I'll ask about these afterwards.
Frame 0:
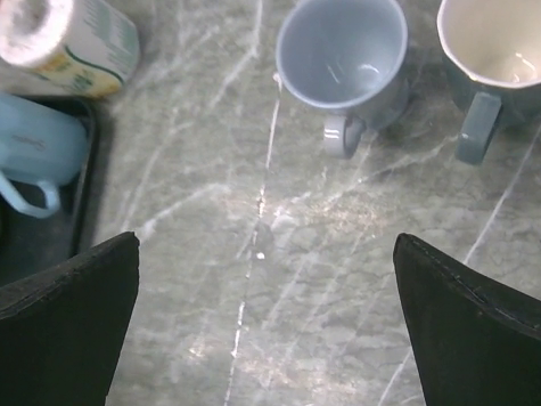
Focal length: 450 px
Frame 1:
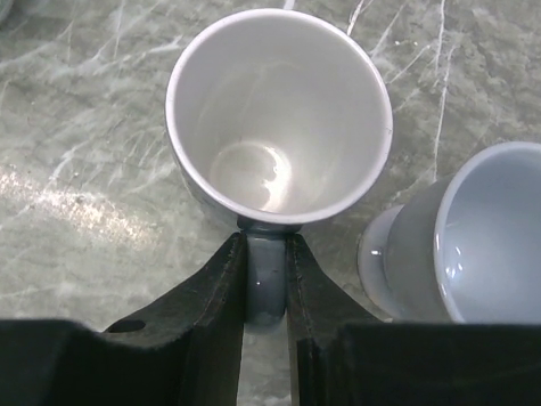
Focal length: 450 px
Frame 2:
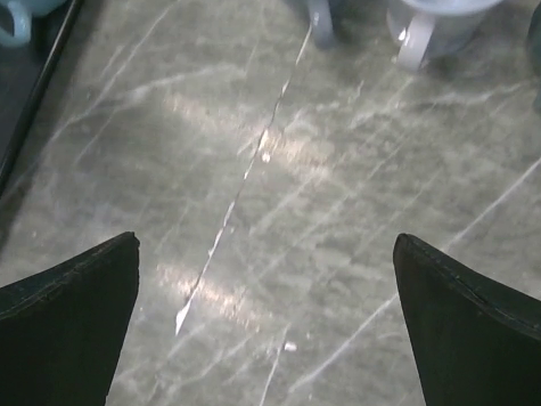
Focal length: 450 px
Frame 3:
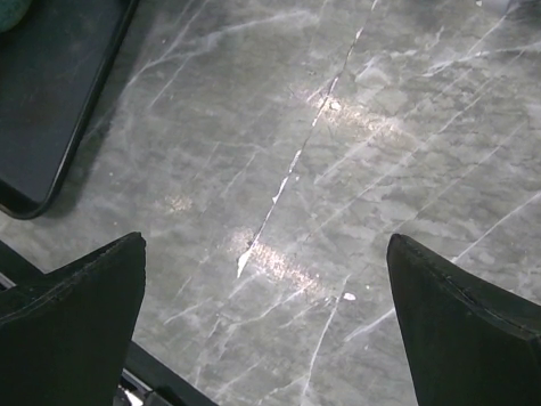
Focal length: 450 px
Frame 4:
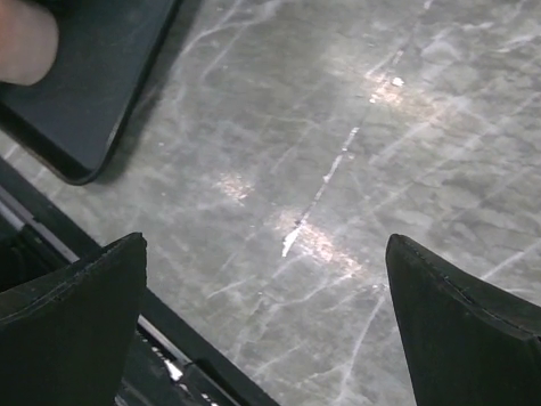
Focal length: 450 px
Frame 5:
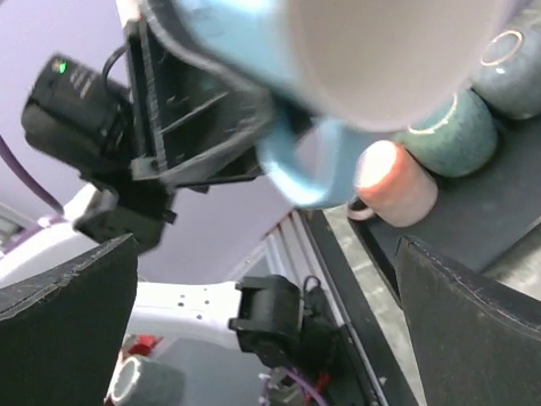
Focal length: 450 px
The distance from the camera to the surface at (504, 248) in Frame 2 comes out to 12.1 inches.
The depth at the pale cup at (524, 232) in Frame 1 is 7.5 inches.
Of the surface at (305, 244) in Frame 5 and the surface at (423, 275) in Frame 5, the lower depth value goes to the surface at (423, 275) in Frame 5.
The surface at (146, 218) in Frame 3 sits 15.4 inches from the camera.
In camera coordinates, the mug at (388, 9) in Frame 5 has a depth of 4.5 inches.
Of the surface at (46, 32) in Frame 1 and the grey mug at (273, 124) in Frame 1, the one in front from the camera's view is the grey mug at (273, 124) in Frame 1.
